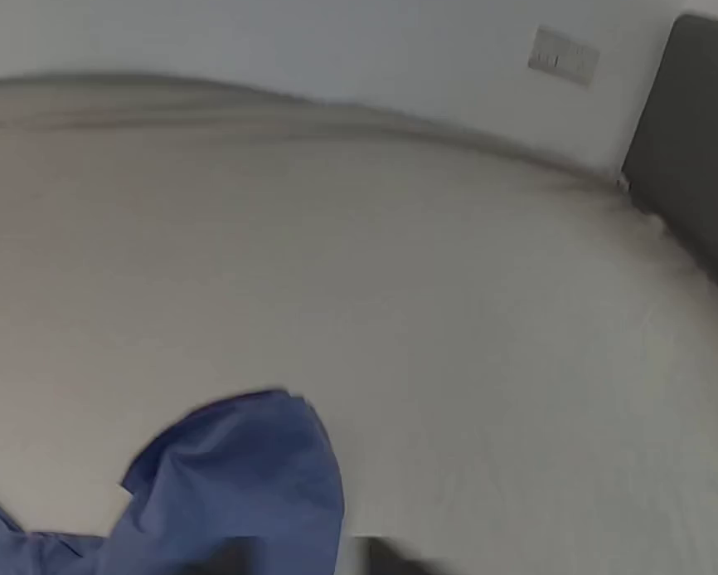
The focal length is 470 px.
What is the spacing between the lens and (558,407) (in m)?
0.376

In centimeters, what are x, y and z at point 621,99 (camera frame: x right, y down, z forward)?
(69.0, -50.1, 107.4)

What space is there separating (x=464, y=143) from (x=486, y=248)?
0.464 metres

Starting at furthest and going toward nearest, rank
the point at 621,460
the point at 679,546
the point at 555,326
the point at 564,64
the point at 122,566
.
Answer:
the point at 564,64, the point at 555,326, the point at 621,460, the point at 679,546, the point at 122,566

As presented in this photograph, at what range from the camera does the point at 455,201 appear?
27.05 inches

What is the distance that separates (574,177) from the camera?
1.012 m

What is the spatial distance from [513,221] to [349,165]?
259 millimetres

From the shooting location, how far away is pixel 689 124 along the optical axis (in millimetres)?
873

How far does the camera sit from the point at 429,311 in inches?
17.52

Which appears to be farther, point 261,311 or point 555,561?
point 261,311

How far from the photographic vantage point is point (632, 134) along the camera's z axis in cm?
111.1

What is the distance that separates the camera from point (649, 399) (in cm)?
41.7

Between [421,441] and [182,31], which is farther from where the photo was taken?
[182,31]

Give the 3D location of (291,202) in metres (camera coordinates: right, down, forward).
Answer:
(-0.081, -0.106, 0.571)

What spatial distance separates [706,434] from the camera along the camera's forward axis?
0.396 meters

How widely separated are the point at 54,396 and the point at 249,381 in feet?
0.464

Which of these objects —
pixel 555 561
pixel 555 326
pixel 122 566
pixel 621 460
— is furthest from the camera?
pixel 555 326

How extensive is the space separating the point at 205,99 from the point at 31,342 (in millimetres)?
720

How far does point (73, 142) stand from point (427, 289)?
1.910 feet

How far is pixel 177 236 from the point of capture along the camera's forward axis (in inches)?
18.17

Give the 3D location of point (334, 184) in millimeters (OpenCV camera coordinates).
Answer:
(-32, -142, 642)

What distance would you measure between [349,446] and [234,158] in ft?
1.617

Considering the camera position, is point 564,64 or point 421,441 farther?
point 564,64
